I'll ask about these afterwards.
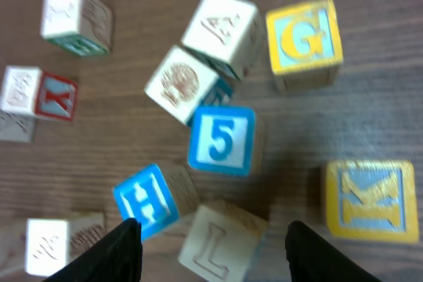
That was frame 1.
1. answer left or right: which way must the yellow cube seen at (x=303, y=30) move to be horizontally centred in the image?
Left
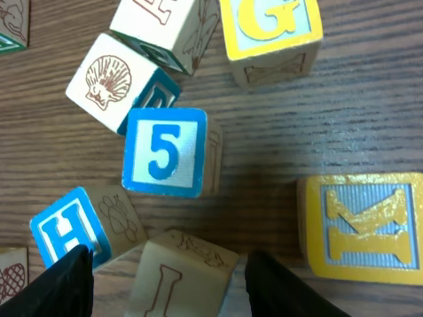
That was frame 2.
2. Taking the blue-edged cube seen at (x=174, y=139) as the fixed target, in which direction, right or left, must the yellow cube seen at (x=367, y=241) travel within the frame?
Left
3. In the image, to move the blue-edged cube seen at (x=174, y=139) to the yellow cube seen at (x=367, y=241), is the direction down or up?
Down
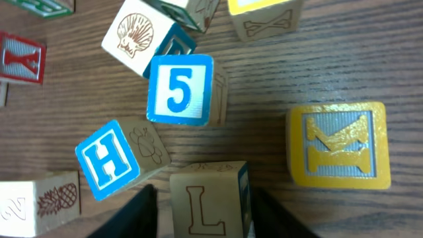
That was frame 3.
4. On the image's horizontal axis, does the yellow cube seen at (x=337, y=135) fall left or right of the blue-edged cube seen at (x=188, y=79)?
Right
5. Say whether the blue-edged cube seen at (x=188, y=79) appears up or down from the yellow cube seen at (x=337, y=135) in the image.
Up
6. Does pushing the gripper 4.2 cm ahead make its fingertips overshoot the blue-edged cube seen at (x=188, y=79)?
Yep
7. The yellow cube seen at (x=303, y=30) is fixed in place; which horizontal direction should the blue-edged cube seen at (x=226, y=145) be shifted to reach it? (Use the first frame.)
Right
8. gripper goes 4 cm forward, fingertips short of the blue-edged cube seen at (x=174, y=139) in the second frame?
Nope
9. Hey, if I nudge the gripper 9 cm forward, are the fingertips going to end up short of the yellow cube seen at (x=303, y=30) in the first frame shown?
Nope
